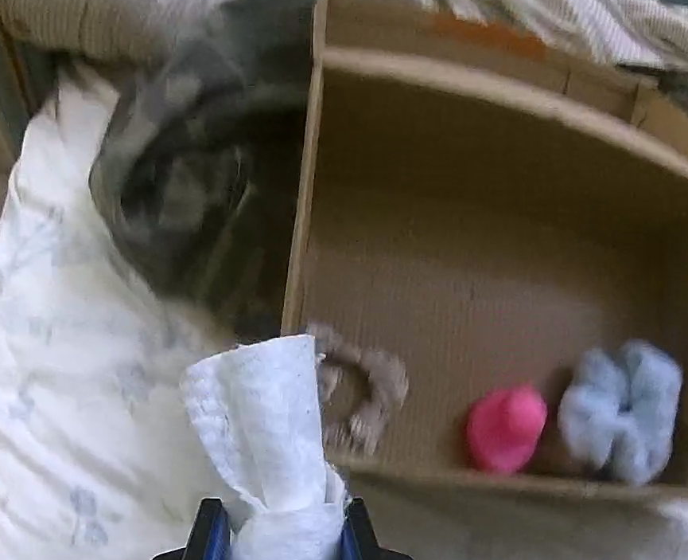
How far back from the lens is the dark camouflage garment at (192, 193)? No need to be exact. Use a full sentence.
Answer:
In this image, the depth of the dark camouflage garment at (192, 193) is roughly 11 inches.
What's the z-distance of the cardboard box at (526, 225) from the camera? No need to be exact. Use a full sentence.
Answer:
Looking through the camera, the cardboard box at (526, 225) is about 13 inches away.
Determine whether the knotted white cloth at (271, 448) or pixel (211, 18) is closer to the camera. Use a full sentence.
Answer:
In the comparison between the knotted white cloth at (271, 448) and pixel (211, 18), the closer to the camera is the knotted white cloth at (271, 448).
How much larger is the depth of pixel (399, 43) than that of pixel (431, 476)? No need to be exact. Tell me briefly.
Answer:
The extra depth of pixel (399, 43) over pixel (431, 476) is 8 inches.
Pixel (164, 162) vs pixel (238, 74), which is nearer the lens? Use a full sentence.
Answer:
In this photo, of pixel (164, 162) and pixel (238, 74), the one closer to the camera is pixel (164, 162).
